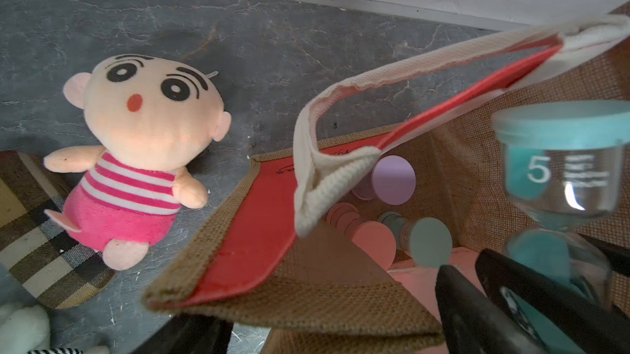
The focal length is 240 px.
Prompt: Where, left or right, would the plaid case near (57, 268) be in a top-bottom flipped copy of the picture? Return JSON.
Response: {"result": "left"}

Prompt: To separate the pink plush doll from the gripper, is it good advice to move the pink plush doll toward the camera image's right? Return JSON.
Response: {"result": "no"}

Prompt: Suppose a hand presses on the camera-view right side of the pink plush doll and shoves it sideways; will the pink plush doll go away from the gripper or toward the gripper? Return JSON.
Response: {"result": "away from the gripper"}

